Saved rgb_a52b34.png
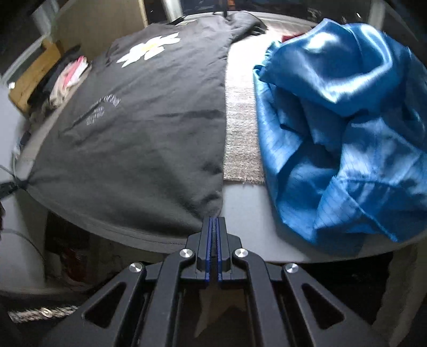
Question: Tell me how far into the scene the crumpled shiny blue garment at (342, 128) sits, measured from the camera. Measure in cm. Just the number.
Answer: 12.2

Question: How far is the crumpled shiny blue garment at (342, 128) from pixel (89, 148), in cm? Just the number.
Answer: 33.3

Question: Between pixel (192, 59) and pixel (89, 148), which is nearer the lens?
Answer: pixel (89, 148)

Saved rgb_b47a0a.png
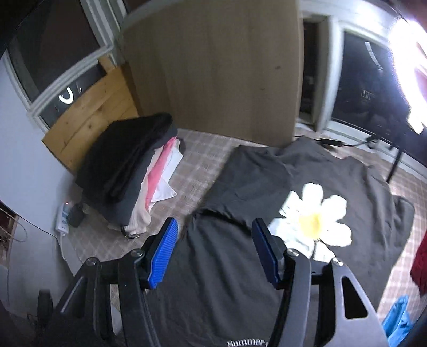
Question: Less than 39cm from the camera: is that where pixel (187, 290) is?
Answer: Yes.

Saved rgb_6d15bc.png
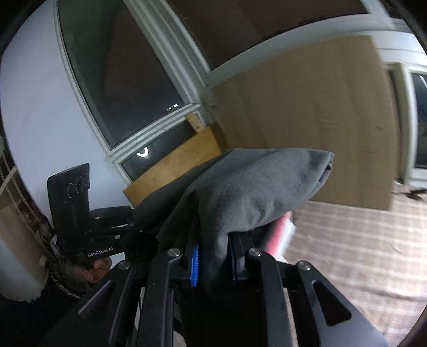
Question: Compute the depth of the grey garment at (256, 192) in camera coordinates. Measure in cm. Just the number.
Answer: 11.0

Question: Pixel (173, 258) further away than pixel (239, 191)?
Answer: No.

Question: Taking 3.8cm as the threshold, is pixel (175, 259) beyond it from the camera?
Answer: Yes.

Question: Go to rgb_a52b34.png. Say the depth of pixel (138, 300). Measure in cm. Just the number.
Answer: 5.0

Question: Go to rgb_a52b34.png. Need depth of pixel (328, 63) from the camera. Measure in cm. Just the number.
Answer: 11.1

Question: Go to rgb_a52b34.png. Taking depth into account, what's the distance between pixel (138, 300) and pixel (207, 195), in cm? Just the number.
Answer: 11.1

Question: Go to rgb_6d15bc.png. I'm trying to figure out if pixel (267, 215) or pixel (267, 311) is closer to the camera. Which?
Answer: pixel (267, 311)

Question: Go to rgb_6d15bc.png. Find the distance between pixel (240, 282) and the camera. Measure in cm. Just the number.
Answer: 7.0

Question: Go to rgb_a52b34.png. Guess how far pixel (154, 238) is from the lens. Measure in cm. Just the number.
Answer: 14.9

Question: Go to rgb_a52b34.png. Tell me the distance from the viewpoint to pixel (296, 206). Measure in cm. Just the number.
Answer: 13.5

